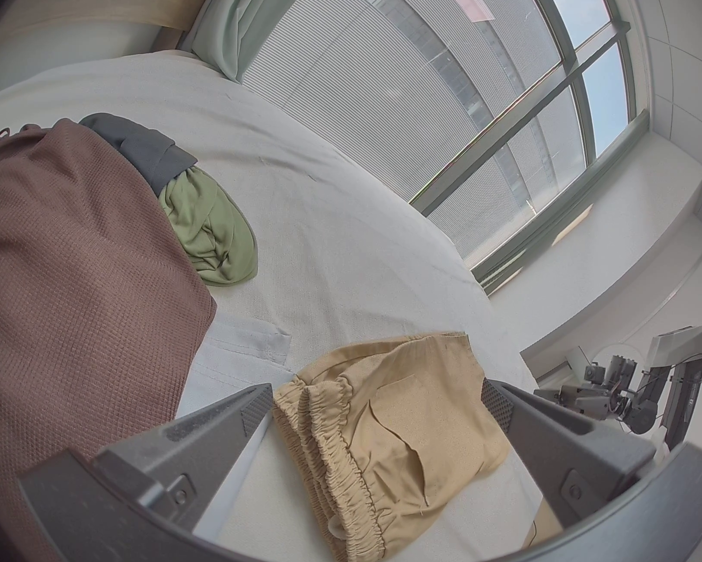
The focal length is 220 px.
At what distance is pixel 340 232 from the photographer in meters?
0.437

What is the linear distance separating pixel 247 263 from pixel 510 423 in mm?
240

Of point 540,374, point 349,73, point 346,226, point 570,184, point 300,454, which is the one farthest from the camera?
point 540,374

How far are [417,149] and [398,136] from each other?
158 mm

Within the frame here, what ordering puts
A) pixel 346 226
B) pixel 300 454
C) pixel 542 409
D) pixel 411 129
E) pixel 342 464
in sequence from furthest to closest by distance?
pixel 411 129
pixel 346 226
pixel 300 454
pixel 342 464
pixel 542 409

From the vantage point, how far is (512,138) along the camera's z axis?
104.9 centimetres

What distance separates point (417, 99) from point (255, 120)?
0.951 meters

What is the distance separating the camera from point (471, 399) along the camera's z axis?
332 millimetres

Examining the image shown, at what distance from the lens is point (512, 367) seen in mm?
670

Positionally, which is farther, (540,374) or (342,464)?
(540,374)

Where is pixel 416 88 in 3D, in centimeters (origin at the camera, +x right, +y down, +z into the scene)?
(32.9, -102.8, 91.9)

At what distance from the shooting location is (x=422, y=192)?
4.721ft

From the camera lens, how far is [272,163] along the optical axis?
42.0 cm

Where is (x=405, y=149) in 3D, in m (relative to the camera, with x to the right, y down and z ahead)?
(0.316, -0.791, 1.189)

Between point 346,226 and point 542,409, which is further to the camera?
point 346,226

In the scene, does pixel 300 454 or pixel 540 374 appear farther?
pixel 540 374

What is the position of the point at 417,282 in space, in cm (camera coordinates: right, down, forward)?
(16.8, 0.3, 54.9)

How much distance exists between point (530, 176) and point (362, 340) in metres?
1.956

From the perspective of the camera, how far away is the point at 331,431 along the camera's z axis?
0.131m

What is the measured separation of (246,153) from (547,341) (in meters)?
2.474

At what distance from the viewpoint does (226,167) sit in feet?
1.020

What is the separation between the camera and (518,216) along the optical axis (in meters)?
1.643

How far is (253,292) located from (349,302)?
13.6cm
